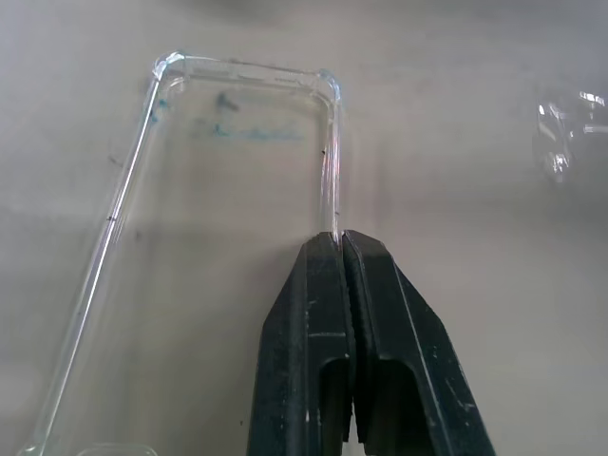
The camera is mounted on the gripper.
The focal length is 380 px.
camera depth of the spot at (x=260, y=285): 95 millimetres.
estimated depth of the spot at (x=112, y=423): 80 millimetres.
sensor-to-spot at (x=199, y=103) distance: 117 millimetres.
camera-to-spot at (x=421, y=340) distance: 60 millimetres.
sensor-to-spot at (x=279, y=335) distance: 62 millimetres.
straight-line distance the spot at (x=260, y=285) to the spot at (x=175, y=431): 37 millimetres.
